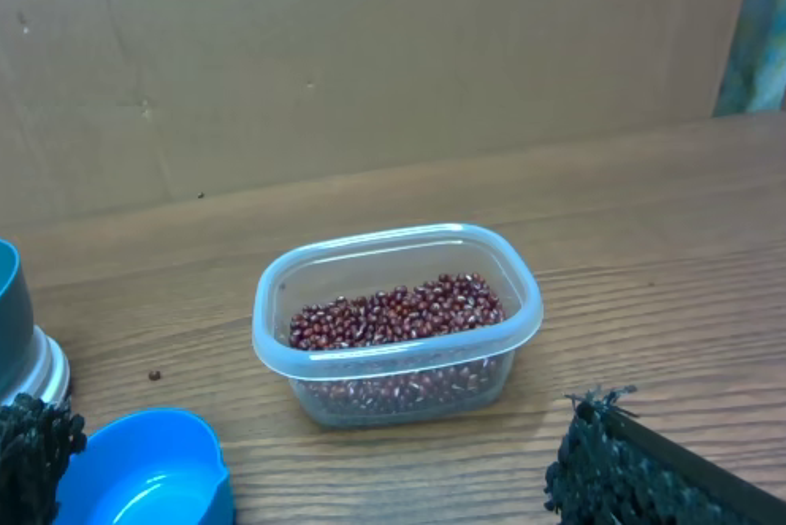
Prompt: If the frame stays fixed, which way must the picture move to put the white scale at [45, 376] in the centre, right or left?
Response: right

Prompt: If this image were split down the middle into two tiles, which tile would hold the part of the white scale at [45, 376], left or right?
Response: left

